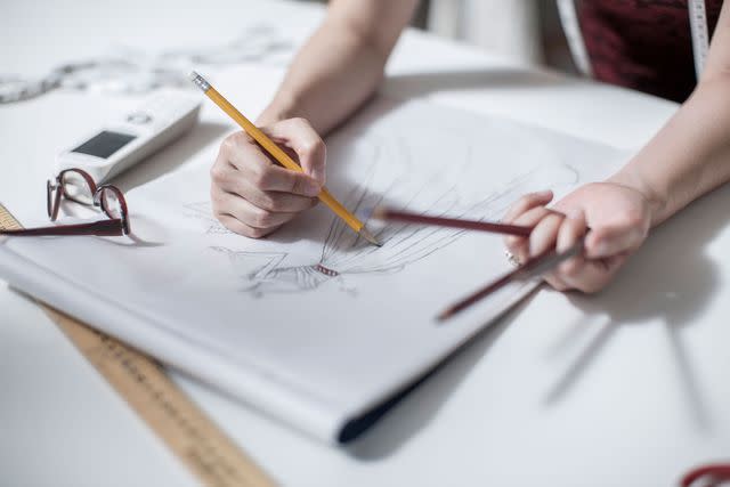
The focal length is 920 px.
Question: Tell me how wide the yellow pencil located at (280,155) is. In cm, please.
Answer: Best guess: 0.7cm.

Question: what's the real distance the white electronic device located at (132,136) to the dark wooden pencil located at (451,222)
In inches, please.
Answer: 14.3in or so.

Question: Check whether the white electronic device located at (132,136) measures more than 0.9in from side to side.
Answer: yes

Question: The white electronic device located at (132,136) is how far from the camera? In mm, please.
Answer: The white electronic device located at (132,136) sits about 799mm away.

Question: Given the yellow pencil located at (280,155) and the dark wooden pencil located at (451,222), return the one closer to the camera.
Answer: Looks like the dark wooden pencil.

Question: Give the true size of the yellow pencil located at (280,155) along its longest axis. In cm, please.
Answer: Probably 18.7cm.

